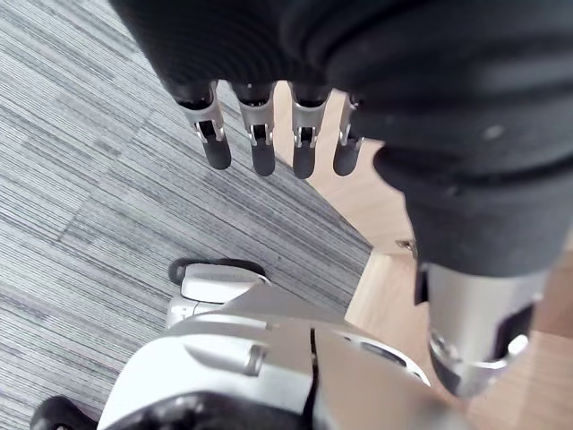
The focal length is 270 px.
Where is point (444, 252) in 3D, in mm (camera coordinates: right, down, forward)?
(32, 6, 57)

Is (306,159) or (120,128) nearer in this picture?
(306,159)

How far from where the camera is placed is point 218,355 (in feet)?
0.275

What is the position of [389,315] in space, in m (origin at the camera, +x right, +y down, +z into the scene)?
(0.210, 0.207, 0.606)

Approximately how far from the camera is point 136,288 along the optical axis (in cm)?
51.2

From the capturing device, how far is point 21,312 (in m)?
0.453

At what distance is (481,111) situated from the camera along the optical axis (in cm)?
4.2

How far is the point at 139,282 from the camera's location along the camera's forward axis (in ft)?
1.688

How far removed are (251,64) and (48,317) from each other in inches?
23.87

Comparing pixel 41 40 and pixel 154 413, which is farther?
pixel 41 40

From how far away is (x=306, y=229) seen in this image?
637 mm

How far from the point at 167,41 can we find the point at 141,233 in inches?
21.12

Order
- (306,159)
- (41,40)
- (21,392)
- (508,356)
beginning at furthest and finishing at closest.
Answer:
(41,40) → (21,392) → (306,159) → (508,356)

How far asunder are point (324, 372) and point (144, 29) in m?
0.101

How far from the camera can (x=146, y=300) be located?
515 millimetres

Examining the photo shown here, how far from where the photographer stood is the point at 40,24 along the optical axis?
0.509m

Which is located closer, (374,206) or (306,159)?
(306,159)

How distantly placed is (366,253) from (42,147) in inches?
27.52

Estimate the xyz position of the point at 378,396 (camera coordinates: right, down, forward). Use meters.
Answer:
(0.023, 0.048, 0.075)

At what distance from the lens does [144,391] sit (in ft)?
0.263

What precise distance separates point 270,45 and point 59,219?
59.6cm

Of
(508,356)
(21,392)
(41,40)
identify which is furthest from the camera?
(41,40)

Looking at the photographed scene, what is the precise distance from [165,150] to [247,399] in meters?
0.578
